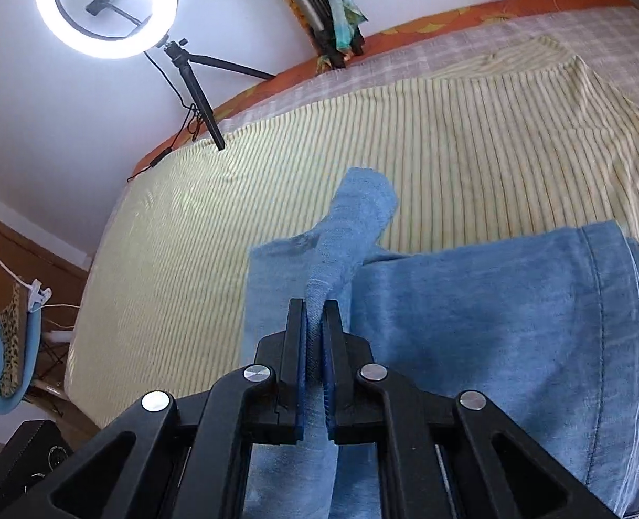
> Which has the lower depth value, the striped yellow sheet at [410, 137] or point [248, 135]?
The striped yellow sheet at [410, 137] is in front.
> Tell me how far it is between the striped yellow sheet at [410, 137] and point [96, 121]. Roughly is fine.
My estimate is 29 inches.
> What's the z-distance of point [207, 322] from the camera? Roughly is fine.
About 14 inches from the camera.
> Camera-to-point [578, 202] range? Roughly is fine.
About 8 inches from the camera.
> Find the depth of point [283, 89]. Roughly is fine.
Estimated at 19 inches.
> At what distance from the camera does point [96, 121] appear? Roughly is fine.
Estimated at 24 inches.
